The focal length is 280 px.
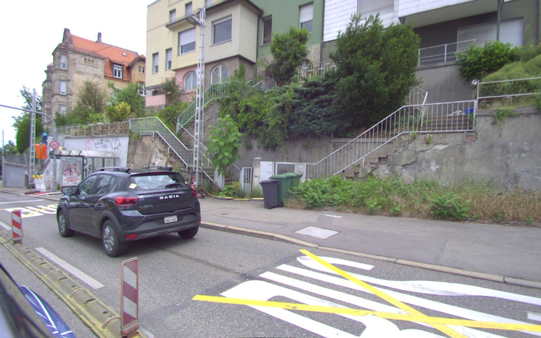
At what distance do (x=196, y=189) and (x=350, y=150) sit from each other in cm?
819

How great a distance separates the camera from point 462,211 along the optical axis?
6486mm

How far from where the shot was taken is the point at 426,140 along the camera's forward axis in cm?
861

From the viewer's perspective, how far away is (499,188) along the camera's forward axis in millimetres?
6474

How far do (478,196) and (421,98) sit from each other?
5.81 metres

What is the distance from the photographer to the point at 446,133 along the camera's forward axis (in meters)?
9.76

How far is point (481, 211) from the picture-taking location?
6391 mm

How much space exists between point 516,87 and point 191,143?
14.9 meters

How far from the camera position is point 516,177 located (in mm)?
7302

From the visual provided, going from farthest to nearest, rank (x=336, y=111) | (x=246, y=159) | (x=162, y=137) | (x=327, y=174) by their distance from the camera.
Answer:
(x=162, y=137)
(x=246, y=159)
(x=327, y=174)
(x=336, y=111)

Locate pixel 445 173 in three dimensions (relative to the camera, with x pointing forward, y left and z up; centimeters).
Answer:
(828, -527, -14)

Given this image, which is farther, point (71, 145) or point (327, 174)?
point (71, 145)

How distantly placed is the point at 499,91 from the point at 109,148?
21.0m

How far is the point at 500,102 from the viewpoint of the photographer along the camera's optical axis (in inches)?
366

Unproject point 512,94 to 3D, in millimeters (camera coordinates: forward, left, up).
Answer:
(9105, -7987, 2325)

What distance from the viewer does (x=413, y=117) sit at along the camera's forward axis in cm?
1148

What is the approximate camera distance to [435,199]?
6.86m

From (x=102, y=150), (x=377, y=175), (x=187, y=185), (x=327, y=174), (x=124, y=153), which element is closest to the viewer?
(x=187, y=185)

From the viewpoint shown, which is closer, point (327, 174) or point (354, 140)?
point (354, 140)

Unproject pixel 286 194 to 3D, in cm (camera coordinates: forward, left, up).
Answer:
(944, -68, -86)

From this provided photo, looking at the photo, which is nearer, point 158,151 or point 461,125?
point 461,125

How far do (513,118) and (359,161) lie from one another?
4.89m

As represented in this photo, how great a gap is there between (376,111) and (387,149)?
2.12 m
